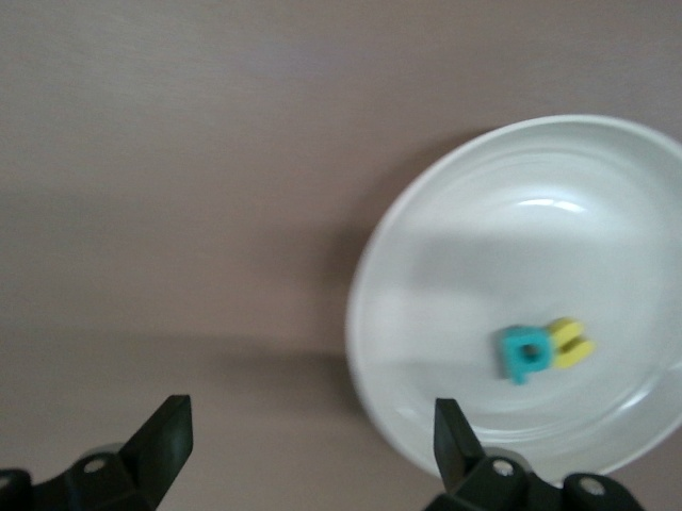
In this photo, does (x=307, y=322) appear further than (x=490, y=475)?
Yes

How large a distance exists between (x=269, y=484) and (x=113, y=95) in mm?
231

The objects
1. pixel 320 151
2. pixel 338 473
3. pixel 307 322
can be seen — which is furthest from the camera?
pixel 338 473

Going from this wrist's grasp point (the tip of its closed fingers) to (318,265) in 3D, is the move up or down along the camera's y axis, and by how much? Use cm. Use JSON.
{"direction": "up", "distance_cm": 5.5}

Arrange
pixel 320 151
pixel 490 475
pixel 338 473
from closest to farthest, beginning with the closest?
pixel 490 475 → pixel 320 151 → pixel 338 473

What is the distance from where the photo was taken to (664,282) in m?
0.217

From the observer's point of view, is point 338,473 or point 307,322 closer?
point 307,322

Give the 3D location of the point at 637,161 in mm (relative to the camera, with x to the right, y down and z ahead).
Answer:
(140, -46, 195)

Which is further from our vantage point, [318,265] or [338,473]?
[338,473]

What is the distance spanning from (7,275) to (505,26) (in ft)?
0.917

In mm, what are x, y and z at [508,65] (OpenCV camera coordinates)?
(80, -93, 199)

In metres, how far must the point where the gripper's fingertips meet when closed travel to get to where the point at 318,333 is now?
0.065

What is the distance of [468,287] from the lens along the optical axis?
0.719ft

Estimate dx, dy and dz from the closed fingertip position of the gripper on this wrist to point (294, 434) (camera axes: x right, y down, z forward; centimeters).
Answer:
(-1.8, 4.4, 7.7)

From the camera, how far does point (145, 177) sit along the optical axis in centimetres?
20.5

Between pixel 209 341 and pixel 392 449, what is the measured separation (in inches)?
4.94

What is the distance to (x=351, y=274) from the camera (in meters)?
0.220

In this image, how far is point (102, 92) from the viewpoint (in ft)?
0.640

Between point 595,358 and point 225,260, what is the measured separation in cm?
21.3

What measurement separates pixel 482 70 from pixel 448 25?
0.027 metres

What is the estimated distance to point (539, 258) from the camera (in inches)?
8.55

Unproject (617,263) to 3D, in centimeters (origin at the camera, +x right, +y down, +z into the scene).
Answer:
(14.6, 0.3, 21.9)

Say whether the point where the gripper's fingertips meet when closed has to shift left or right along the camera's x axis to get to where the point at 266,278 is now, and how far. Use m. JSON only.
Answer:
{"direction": "left", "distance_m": 0.030}

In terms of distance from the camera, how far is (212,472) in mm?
244

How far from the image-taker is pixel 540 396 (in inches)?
9.34

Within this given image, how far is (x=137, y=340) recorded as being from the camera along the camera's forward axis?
224 mm

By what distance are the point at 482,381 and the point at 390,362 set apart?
5.6 centimetres
